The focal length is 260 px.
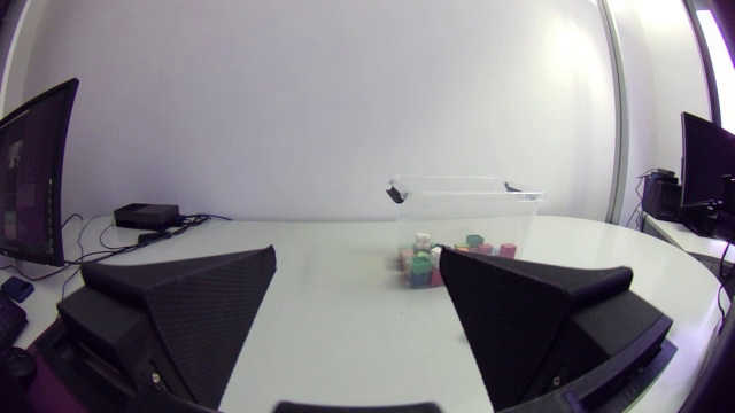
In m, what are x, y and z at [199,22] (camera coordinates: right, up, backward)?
(-0.543, 0.569, -0.642)

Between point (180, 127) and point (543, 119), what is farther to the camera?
point (543, 119)

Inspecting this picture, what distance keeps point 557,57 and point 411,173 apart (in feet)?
2.836

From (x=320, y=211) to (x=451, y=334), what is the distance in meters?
0.575

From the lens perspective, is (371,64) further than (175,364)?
Yes

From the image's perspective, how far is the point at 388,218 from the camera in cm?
83.0

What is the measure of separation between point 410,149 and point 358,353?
0.633m

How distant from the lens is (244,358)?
0.807 ft

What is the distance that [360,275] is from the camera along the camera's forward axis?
477mm

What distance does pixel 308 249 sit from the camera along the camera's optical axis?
1.934 ft

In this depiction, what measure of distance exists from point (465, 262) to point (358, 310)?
0.332 metres

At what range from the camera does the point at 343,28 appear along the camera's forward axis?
70.3 cm

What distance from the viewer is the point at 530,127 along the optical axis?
81.4cm

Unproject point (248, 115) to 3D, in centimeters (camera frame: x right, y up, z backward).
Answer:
(-33.2, 22.1, -73.0)

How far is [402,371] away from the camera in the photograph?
244 mm

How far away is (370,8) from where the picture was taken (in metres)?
0.694

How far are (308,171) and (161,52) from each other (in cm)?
71.9

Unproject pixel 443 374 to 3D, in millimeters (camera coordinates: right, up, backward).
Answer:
(100, -216, -231)

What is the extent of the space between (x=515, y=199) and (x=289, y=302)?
0.407m

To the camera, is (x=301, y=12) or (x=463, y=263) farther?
(x=301, y=12)

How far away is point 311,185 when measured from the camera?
78.9cm

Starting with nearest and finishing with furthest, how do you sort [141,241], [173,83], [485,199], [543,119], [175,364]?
[175,364] < [485,199] < [141,241] < [173,83] < [543,119]

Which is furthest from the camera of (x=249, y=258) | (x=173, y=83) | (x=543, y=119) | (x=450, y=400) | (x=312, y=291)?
(x=543, y=119)
